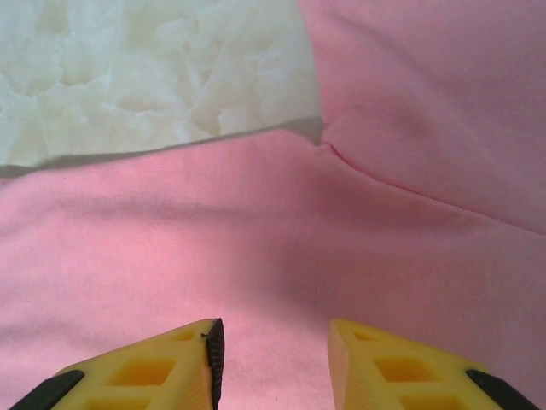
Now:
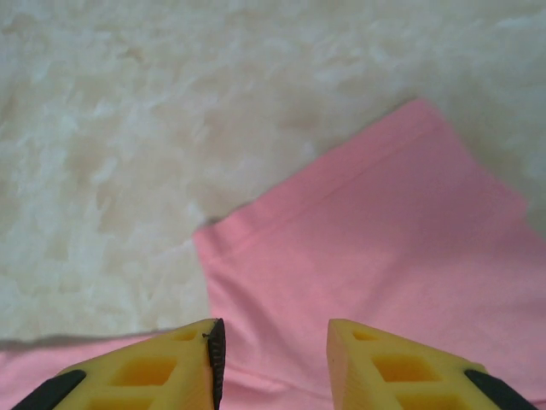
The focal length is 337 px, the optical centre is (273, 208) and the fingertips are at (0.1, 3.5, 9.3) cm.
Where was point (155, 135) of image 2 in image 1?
out of view
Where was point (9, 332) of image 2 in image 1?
[6, 155]
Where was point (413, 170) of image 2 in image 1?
out of view
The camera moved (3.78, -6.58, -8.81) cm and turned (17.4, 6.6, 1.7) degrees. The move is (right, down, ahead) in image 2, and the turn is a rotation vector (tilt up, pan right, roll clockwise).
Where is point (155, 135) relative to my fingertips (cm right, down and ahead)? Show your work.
In image 1: out of view, so can't triangulate
Estimated depth ≈ 25.3 cm
Right of the camera = (x - centre x) · depth / focal length = (155 - 273) · 25.3 / 337 = -8.9 cm
Down from the camera = (y - centre y) · depth / focal length = (135 - 208) · 25.3 / 337 = -5.5 cm
Offset = (right, down, depth) - fingertips = (-8.9, -5.5, 25.3) - (0.1, 3.5, 9.3) = (-9.0, -9.0, 16.0) cm
Is that point where the fingertips would close? no
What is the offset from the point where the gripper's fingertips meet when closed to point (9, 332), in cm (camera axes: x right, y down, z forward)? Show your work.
In image 1: (6, 155)
Lens distortion: small
Without the rotation = (6, 155) rotated by (-17.4, -6.6, -1.7) degrees = (-65, 268)
Parallax in x = -65 - 9 = -74 px
Pixels from centre = -65 - 273 = -338 px
Depth = (focal length · move right - pixels from centre · move ahead) / parallax = (337 · 3.78 - (-338) · (-8.81)) / (-74) = (1273.86 - 2977.78) / (-74) = -1703.92 / (-74) = 23.0 cm
Right of the camera ≈ -18.2 cm
Down from the camera ≈ 8.6 cm
Offset = (right, down, depth) - fingertips = (-18.2, 8.6, 23.0) - (0.1, 3.5, 9.3) = (-18.3, 5.1, 13.7) cm
Is that point where the fingertips would close? no
